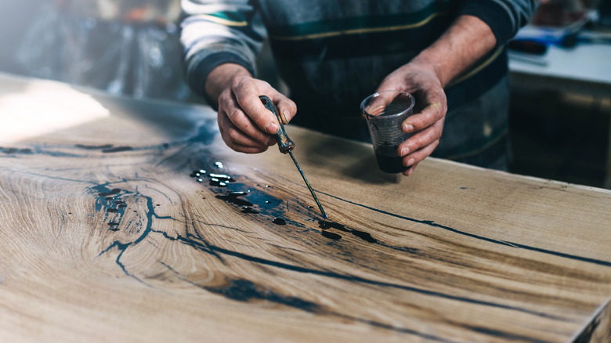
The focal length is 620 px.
> the metal applicator tool how wide
Roughly is fine. Spell it out.
Two centimetres.
> Before I go further, how long is the clear plastic cup? Roughly is fine. Spell it out.
Nine centimetres.
> Along the viewing direction, how far away is the metal applicator tool? Roughly is fine. Spell it out.
Seventy-one centimetres.
